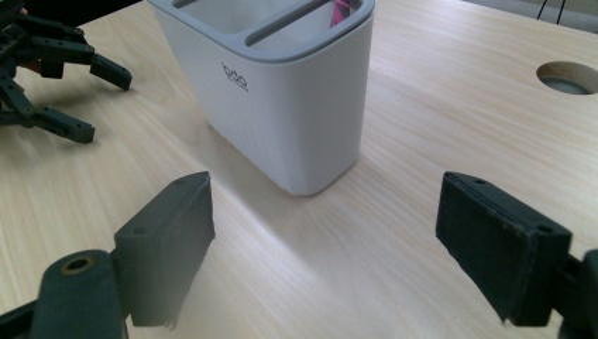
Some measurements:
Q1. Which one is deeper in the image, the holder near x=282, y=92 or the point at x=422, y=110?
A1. The point at x=422, y=110 is the farther one.

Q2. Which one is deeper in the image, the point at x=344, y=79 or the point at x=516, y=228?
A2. The point at x=344, y=79 is the farther one.

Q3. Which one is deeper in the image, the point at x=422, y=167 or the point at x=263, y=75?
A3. The point at x=422, y=167 is the farther one.

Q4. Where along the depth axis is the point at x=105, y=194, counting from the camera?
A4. The depth is 24.3 centimetres.

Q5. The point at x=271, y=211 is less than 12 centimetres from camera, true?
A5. nope

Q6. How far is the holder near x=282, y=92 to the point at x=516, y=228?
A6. Best guess: 10.6 centimetres.

